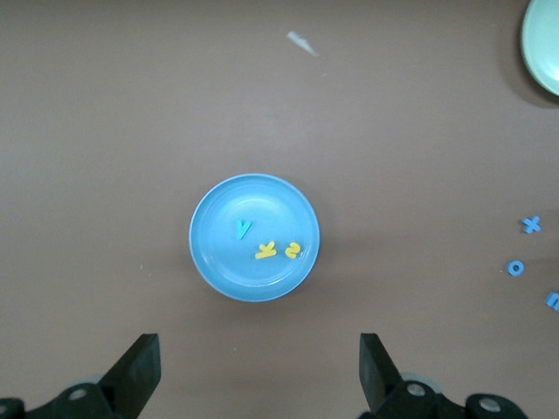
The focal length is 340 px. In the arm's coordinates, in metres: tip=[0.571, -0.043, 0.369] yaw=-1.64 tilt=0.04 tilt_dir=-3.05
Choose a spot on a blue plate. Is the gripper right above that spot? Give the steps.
Blue plate: at (219, 257)
Spot straight below the gripper: (274, 223)
Offset right in the picture ≈ -0.087 m
Offset up in the picture ≈ -0.053 m
Picture right, in the arm's axes = (cos(yaw), sin(yaw)) = (cos(-1.64), sin(-1.64)) = (-0.069, -0.998)
Picture up, in the arm's axes = (-sin(yaw), cos(yaw)) = (0.998, -0.069)
Move = offset right · picture right + offset up · picture up = -0.087 · (-0.069, -0.998) + (-0.053) · (0.998, -0.069) = (-0.047, 0.090) m
Target = tip + move = (0.571, -0.043) + (-0.047, 0.090) = (0.524, 0.047) m
Distance to move = √((-0.047)² + 0.090²) = 0.102 m
Lined up (within 0.02 m)? 0.102 ≥ 0.02, so no
